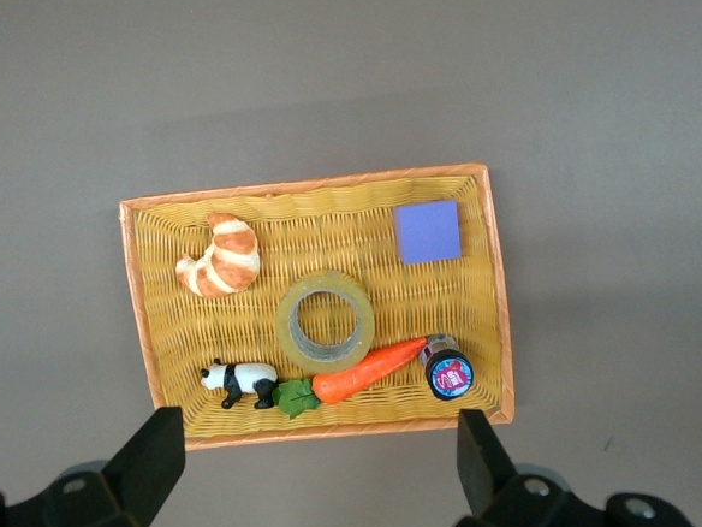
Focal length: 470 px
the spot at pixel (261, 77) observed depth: 21.3 inches
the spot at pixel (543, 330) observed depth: 22.2 inches
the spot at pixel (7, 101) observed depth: 21.5 inches
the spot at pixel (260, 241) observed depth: 21.9 inches
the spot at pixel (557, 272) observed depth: 21.9 inches
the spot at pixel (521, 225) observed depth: 21.8 inches
